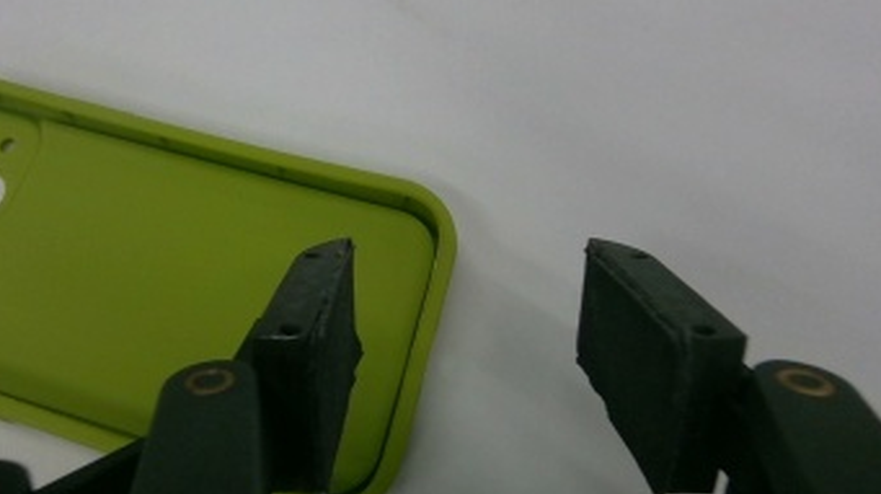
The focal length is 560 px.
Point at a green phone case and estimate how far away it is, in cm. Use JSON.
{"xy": [52, 296], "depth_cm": 14.0}
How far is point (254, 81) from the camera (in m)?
0.158
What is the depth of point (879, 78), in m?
0.152
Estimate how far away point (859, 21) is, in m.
0.158
